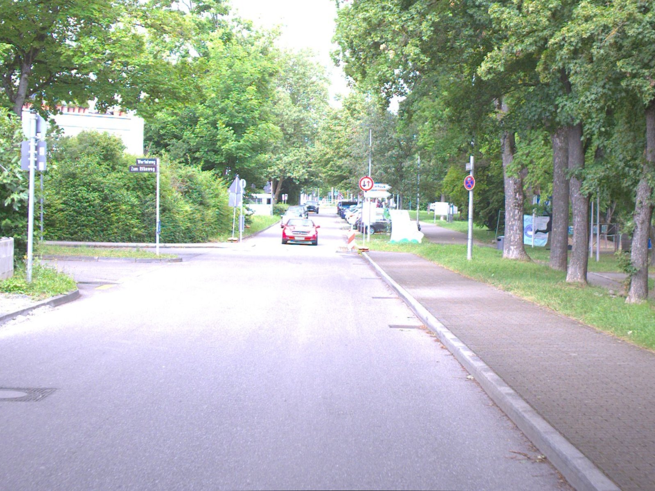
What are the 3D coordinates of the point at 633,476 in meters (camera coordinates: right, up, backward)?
(1.69, -1.26, -7.73)

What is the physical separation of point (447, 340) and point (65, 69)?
29.0m

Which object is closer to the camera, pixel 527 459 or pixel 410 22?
pixel 527 459

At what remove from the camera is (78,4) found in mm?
39726

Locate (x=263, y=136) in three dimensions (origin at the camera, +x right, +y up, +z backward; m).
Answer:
(-3.49, 5.97, -76.93)

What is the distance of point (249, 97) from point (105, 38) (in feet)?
107

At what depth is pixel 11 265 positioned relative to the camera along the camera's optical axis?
74.0 feet

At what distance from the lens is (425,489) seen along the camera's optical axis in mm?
8004

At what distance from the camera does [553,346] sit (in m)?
15.3

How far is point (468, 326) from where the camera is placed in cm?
1812

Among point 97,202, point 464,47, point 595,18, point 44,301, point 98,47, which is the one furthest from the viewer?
point 97,202

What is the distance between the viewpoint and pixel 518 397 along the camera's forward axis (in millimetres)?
11085

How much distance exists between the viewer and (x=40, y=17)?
41.3 m

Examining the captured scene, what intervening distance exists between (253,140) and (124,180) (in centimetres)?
2498

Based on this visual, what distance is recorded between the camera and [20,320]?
18352mm

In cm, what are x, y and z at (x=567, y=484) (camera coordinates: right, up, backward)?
(139, -137, -810)

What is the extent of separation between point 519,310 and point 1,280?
805 centimetres

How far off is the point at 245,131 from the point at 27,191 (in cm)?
5174

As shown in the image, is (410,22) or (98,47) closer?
(410,22)

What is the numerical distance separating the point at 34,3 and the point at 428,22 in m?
17.5

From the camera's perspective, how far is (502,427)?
33.8 ft

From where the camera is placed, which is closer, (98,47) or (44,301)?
(44,301)

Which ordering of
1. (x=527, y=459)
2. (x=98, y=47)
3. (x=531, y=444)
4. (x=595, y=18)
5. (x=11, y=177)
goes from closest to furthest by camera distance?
(x=527, y=459), (x=531, y=444), (x=595, y=18), (x=11, y=177), (x=98, y=47)
